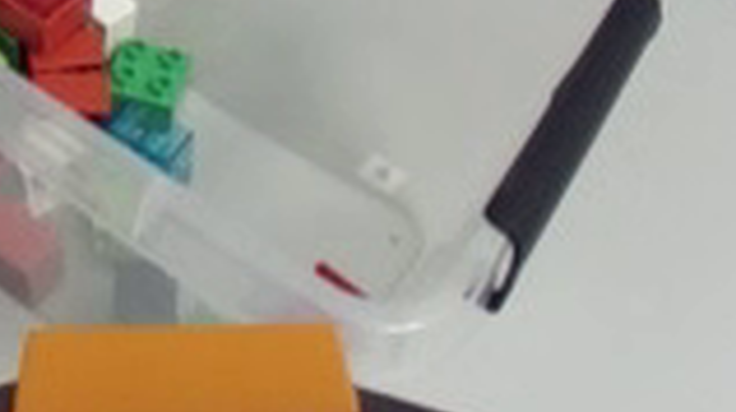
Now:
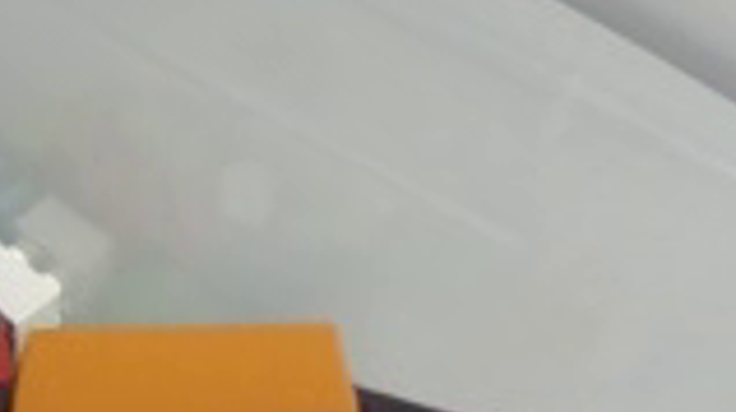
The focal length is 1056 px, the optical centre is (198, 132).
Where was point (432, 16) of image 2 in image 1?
out of view
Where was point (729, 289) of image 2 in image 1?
out of view
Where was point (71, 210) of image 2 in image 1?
out of view
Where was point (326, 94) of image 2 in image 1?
out of view
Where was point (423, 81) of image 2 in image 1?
out of view
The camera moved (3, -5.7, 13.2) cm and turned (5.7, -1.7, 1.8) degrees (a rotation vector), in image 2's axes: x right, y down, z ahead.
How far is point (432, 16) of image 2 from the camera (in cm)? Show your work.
In image 1: out of view, so can't triangulate
Estimated depth ≈ 20.7 cm
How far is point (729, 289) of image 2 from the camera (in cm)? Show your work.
In image 1: out of view, so can't triangulate
Estimated depth ≈ 18.7 cm
